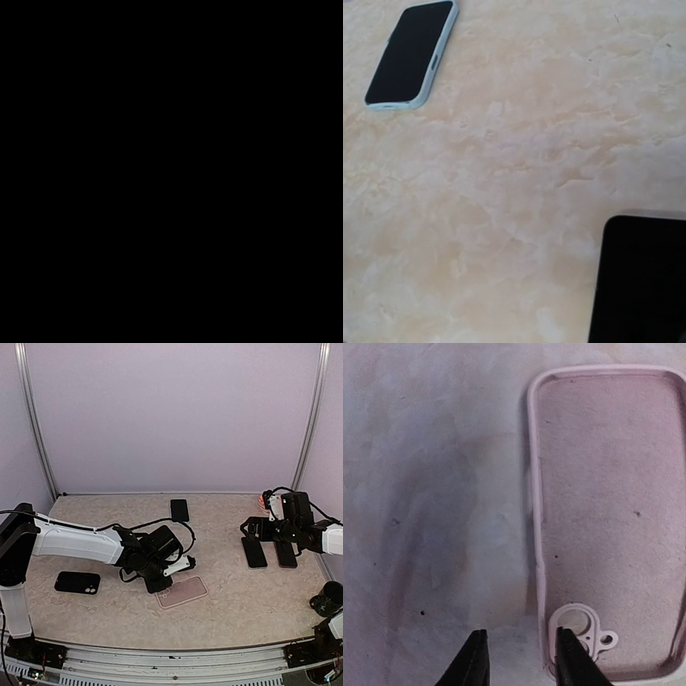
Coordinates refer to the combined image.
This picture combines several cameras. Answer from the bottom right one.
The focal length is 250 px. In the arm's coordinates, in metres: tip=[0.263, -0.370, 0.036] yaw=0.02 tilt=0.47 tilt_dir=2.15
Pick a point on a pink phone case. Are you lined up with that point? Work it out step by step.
Pink phone case: pixel (617, 507)
Going straight down, the gripper lands at: (534, 613)
Error right in the image ≈ 0.039 m
Error up in the image ≈ 0.052 m
Image right, in the arm's axes = (cos(yaw), sin(yaw)) = (cos(0.02), sin(0.02)) = (1.000, 0.020)
Image up, in the arm's axes = (-sin(yaw), cos(yaw)) = (-0.020, 1.000)
Move = error right × image right + error up × image up = 0.039 × (1.000, 0.020) + 0.052 × (-0.020, 1.000) = (0.038, 0.053) m
Goal = tip + move = (0.263, -0.370) + (0.038, 0.053) = (0.301, -0.317) m
Distance to move = √(0.038² + 0.053²) = 0.065 m
Lined up (within 0.02 m)? 0.065 ≥ 0.02, so no
